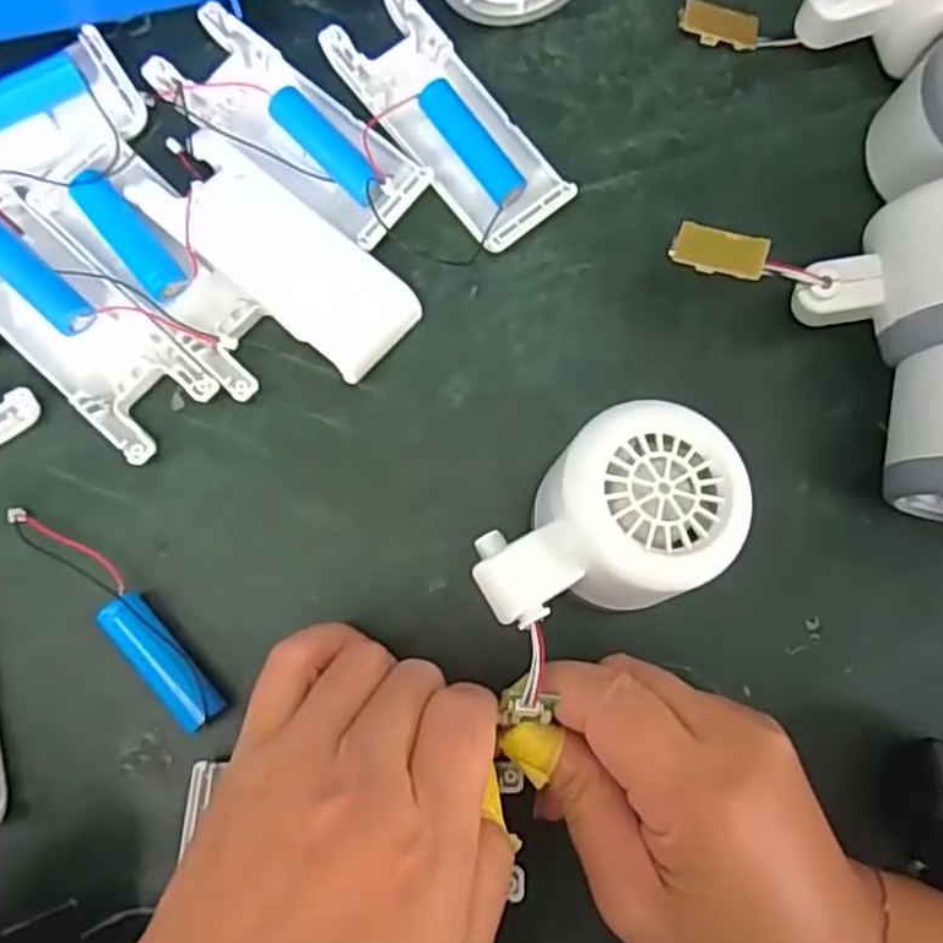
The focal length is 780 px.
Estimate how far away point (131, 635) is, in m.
0.252
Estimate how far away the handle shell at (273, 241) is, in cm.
27.7
